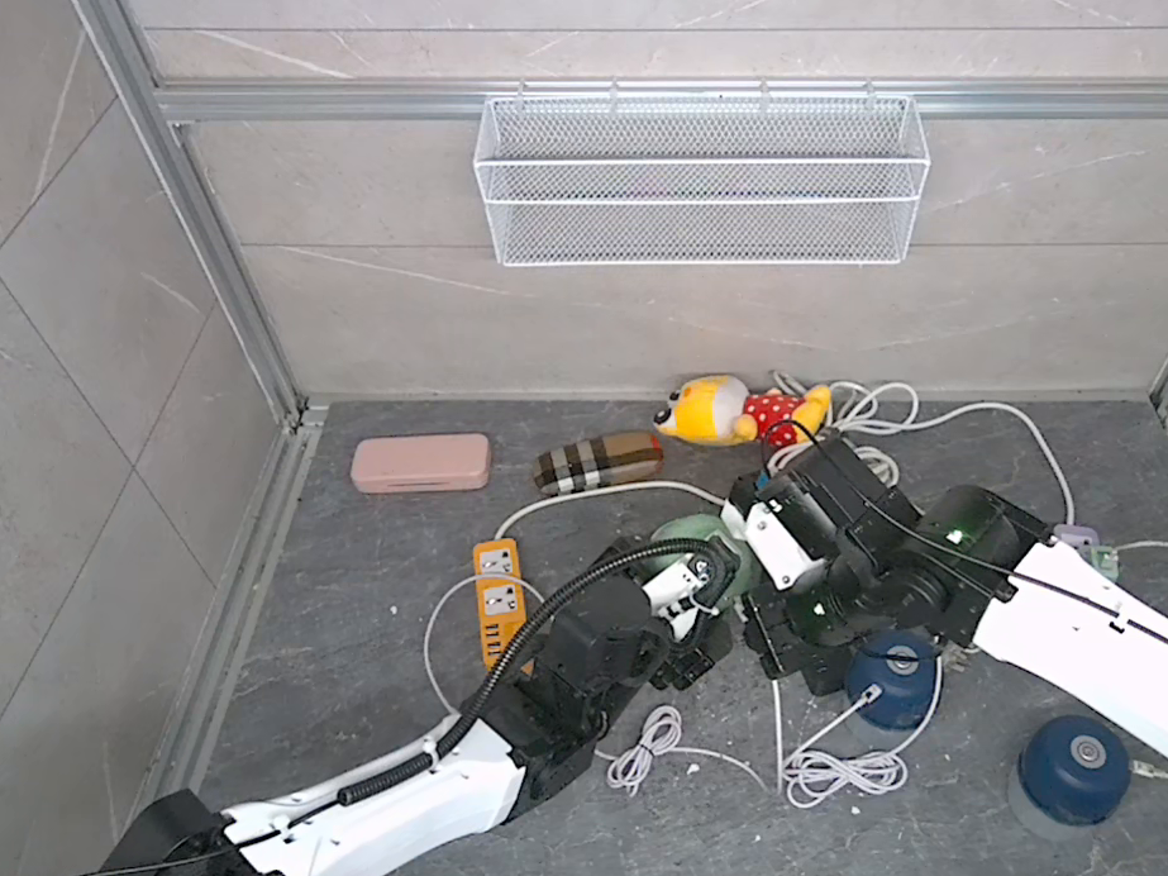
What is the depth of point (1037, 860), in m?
0.858
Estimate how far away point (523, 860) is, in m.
0.858
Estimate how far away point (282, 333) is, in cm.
119.8
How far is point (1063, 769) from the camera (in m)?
0.800
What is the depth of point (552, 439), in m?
1.194
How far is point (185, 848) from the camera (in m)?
0.440
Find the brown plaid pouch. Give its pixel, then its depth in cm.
(618, 457), 112.5 cm
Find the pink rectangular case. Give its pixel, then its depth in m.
(378, 461), 1.148 m
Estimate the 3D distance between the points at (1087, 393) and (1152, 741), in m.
0.884
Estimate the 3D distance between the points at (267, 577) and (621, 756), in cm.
48.2
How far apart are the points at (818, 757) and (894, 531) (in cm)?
38.9
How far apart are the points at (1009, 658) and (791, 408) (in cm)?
62.2
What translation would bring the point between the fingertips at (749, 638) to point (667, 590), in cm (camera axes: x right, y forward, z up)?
-6.7, -3.0, 4.3
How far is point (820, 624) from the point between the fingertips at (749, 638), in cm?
13.5
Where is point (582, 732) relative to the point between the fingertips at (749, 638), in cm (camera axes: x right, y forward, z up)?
-12.4, -11.7, -4.5
